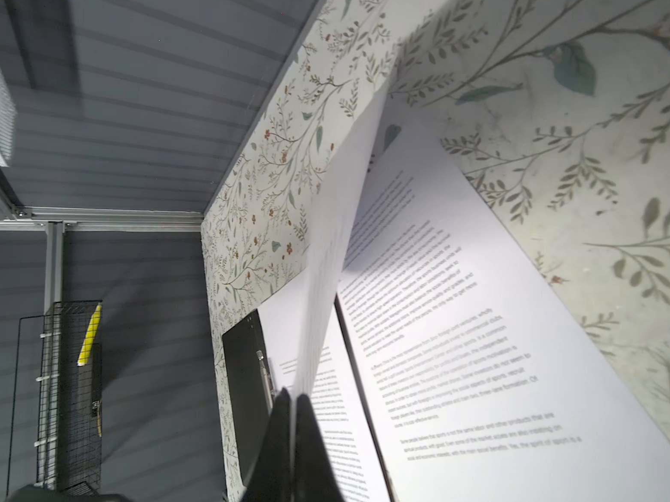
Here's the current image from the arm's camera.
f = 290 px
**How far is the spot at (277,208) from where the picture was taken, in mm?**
around 465 mm

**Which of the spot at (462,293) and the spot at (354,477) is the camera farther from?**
the spot at (354,477)

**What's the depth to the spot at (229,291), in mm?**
around 657 mm

